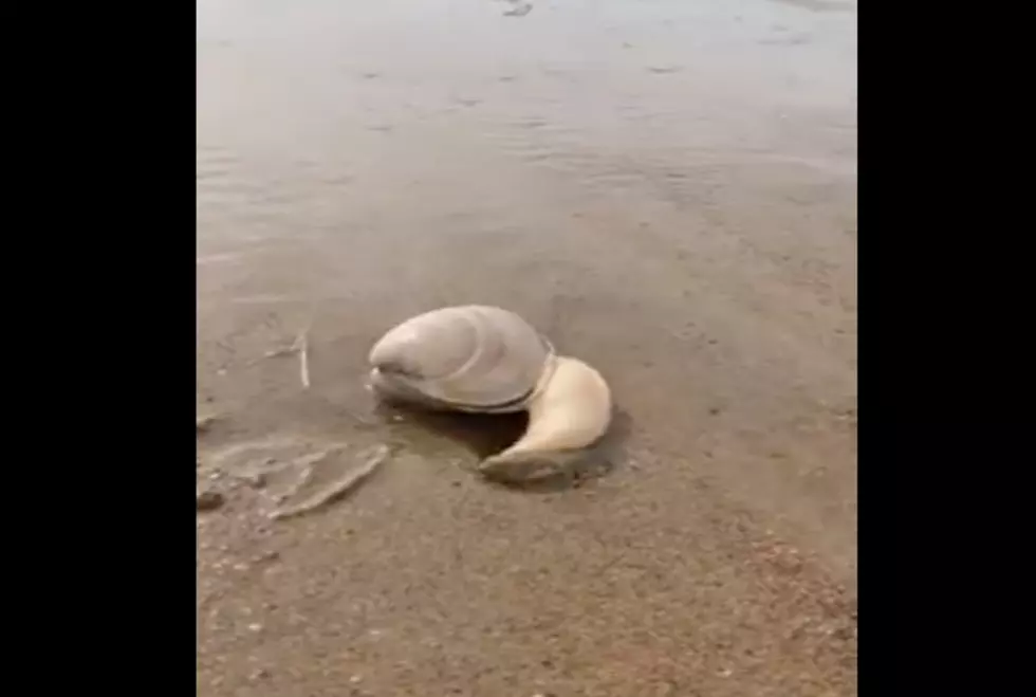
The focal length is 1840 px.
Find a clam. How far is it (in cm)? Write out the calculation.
Position in the image: (496, 383)
Edges: (386, 334), (604, 434)
Span in pixels = √((604 - 386)² + (434 - 334)²) = 240 px
Actual span ≈ 9.0 cm
Depth = focal length · actual span / span in pixels = 1840 · 9.0 / 240 = 69.0 cm
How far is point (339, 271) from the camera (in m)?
0.799
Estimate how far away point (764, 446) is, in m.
0.675
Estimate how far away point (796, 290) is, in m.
0.782
